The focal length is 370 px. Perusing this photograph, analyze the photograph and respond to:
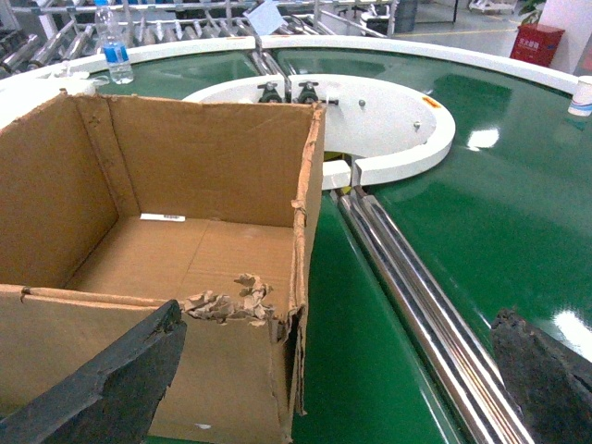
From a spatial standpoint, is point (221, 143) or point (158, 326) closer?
point (158, 326)

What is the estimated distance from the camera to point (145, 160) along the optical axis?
50.5 cm

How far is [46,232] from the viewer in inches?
16.67

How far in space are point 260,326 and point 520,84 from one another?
1.33 m

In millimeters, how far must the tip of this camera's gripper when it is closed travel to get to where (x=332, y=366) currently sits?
324

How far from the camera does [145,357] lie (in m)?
0.08

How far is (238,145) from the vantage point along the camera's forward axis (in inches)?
18.73

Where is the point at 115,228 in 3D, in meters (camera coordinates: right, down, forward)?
(-0.276, -0.003, 0.545)

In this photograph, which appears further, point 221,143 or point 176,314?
point 221,143

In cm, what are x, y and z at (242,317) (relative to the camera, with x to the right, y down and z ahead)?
(-3.1, 4.6, 19.4)

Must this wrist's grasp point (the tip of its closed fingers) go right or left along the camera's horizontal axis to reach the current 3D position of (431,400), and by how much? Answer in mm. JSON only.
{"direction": "right", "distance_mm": 123}

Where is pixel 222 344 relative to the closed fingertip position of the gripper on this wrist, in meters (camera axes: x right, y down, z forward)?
(-0.054, 0.043, 0.109)

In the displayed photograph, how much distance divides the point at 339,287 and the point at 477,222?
0.28 m

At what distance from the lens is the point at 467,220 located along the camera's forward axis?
0.61 m

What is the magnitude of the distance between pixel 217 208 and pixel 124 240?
13.9 centimetres

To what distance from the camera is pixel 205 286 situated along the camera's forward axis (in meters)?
0.47

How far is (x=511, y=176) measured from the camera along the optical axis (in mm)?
731

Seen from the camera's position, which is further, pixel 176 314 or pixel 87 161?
pixel 87 161

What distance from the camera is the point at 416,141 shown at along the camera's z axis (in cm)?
95.5

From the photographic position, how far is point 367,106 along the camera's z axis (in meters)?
1.07

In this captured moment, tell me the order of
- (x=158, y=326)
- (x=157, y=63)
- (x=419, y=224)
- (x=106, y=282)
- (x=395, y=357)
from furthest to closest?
(x=157, y=63) > (x=419, y=224) > (x=106, y=282) > (x=395, y=357) > (x=158, y=326)

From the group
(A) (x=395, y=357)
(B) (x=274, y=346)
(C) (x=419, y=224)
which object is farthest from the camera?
(C) (x=419, y=224)

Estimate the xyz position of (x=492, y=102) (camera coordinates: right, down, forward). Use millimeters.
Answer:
(549, -368, 1048)

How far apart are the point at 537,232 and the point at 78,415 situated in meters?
0.68

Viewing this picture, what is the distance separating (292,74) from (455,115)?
0.54 metres

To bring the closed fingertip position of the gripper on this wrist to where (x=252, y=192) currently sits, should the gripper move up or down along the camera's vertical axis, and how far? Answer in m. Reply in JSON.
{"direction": "up", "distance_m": 0.076}

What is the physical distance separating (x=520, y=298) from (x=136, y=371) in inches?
20.47
